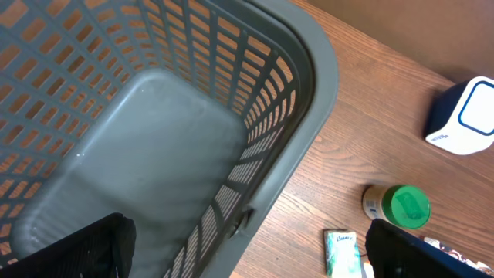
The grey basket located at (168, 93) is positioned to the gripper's left.
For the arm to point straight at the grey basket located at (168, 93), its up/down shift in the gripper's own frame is 5cm down.
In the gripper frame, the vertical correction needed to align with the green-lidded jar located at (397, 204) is 19cm down.
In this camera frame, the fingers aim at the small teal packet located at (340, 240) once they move down.
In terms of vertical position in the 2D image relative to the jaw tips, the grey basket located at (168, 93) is further up.
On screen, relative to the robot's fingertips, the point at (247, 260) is lower.
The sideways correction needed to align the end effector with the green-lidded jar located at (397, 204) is 23cm right.
